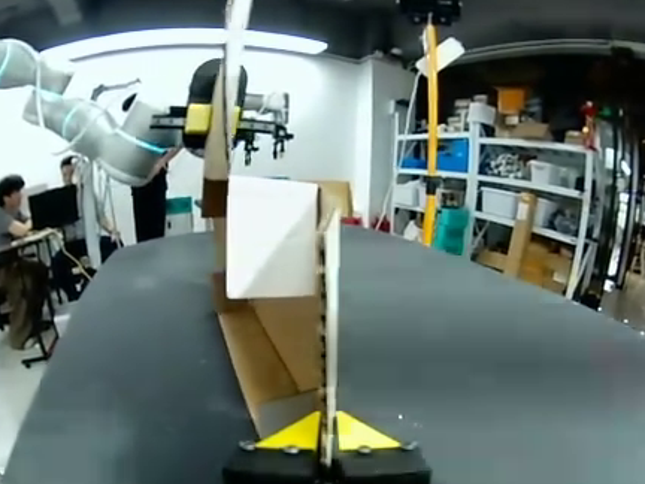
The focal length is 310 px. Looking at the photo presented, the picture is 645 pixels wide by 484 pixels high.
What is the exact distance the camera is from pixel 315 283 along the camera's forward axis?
12.3 centimetres

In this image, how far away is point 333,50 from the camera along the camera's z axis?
3324mm

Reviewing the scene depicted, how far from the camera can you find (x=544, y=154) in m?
2.180

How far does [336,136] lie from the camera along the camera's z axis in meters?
3.642

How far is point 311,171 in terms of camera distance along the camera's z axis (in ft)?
11.786

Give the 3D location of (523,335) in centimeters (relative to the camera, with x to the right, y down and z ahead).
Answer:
(22.3, 9.5, 28.4)

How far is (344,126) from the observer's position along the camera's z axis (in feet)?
12.002

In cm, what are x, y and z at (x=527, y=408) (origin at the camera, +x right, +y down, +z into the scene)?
(15.4, 11.6, 17.0)

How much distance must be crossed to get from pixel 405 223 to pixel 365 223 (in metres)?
0.500

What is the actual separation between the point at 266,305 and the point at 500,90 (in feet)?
10.048

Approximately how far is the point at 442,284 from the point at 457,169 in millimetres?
2826

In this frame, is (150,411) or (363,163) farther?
(363,163)

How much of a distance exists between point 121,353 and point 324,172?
3570 millimetres

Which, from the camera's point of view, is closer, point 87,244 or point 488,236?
point 87,244

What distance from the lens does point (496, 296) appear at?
1.323ft

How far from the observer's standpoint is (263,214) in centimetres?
11.6

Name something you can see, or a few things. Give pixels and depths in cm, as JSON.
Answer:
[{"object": "box", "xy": [270, 245], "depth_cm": 11.7}]

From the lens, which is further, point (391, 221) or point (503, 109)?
point (391, 221)
